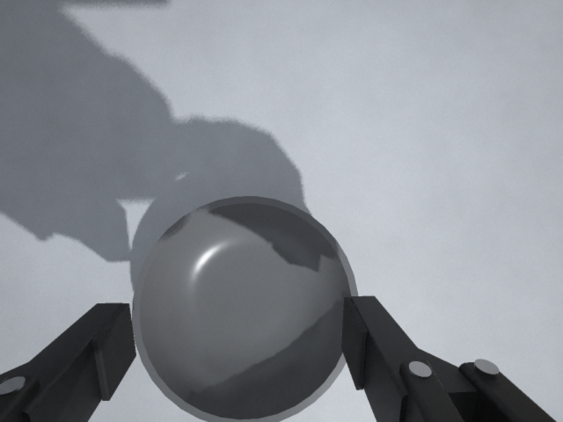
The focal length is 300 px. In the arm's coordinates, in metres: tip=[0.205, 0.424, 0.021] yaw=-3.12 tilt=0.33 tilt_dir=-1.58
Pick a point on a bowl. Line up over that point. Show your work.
Bowl: at (243, 310)
Spot straight below the gripper: (246, 302)
Gap right in the picture ≈ -0.001 m
Gap up in the picture ≈ -0.004 m
Picture right, in the arm's axes = (cos(yaw), sin(yaw)) = (cos(-3.12), sin(-3.12)) = (-1.000, -0.022)
Picture up, in the arm's axes = (-sin(yaw), cos(yaw)) = (0.022, -1.000)
Move = gap right × picture right + gap up × picture up = -0.001 × (-1.000, -0.022) + (-0.004) × (0.022, -1.000) = (0.001, 0.004) m
Target = tip + move = (0.205, 0.424) + (0.001, 0.004) = (0.206, 0.428) m
Length of the move = √(0.001² + 0.004²) = 0.004 m
Lined up before moving (within 0.02 m)? 0.004 < 0.02, so yes
